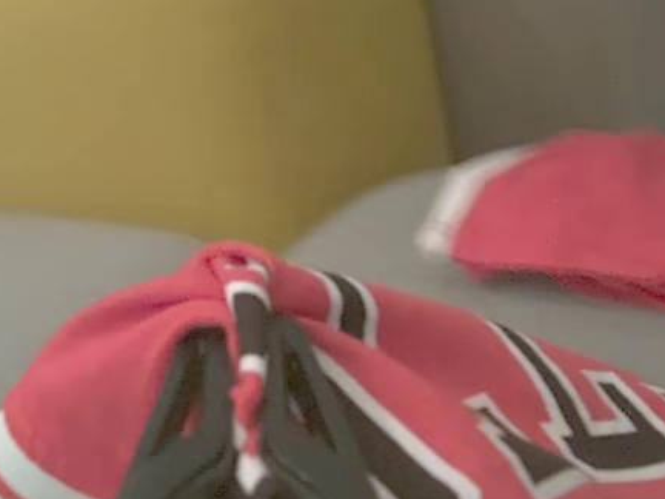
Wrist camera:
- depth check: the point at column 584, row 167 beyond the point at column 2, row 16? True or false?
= false
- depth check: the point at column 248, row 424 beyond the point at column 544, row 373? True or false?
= false
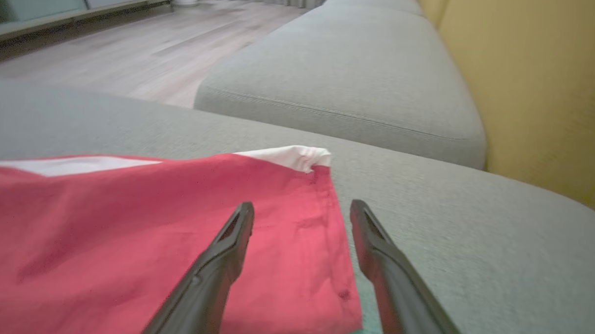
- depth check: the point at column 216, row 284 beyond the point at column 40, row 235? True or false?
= false
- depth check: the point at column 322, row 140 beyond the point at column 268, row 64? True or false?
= false
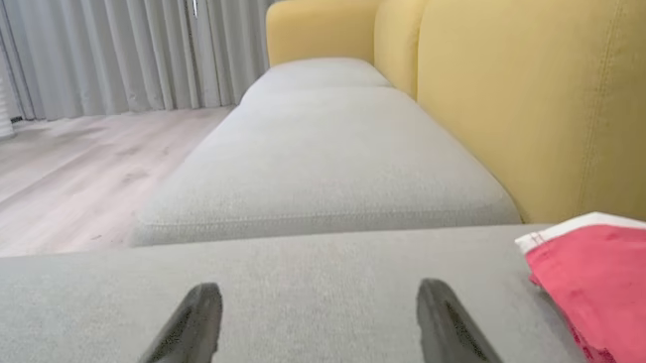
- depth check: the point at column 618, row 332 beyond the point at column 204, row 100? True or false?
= false
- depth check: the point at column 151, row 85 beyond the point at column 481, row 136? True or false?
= true
